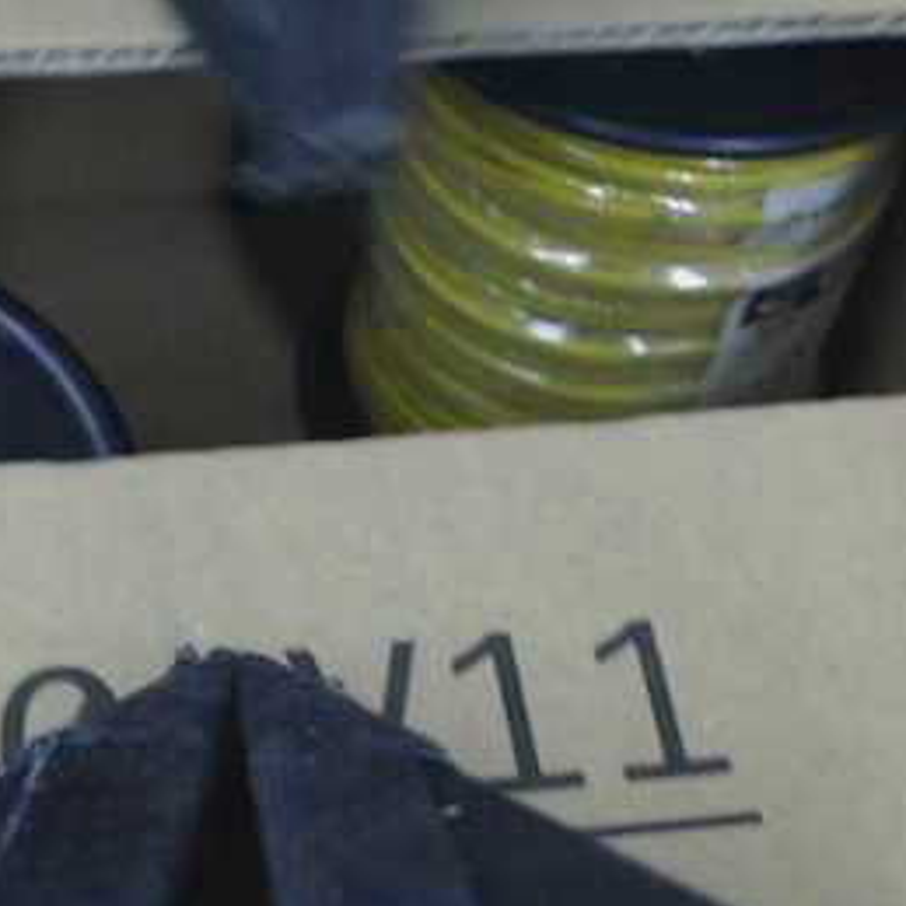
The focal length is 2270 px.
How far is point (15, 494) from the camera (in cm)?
17.6
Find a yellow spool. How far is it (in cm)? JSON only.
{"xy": [557, 274], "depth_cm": 26.6}
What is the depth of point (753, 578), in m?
0.172
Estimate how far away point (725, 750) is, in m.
0.163
